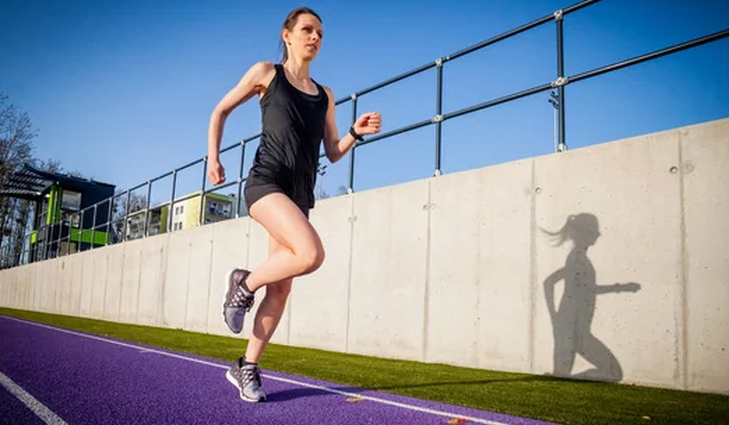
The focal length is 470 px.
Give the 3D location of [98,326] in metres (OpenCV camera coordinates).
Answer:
(-6.07, 2.60, 10.90)

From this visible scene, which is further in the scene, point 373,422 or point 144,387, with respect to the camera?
point 144,387

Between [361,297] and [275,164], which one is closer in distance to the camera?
[275,164]

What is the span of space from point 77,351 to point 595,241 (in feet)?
18.1

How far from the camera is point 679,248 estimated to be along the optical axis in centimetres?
377

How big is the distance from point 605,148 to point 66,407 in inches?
179

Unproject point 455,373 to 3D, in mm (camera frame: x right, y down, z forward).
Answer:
(897, 1579, 4584)

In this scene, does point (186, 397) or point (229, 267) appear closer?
point (186, 397)

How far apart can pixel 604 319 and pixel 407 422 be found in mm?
2630

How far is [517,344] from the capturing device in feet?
15.5

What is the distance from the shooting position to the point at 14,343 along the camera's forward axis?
237 inches

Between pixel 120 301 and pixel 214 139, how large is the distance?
1444 cm

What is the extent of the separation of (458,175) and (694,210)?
2.52 m

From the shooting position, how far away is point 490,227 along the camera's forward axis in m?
5.20

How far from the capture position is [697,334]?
11.7 feet

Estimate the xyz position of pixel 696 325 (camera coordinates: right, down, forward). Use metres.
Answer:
(2.57, 0.87, 3.59)

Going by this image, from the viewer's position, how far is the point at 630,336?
3.95m

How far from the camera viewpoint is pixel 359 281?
670cm

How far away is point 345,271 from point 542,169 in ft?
10.7

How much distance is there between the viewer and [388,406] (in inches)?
108

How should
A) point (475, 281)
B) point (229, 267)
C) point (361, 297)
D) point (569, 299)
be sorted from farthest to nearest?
1. point (229, 267)
2. point (361, 297)
3. point (475, 281)
4. point (569, 299)

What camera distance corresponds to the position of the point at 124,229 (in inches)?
624

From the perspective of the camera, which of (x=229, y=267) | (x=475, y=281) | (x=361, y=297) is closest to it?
(x=475, y=281)
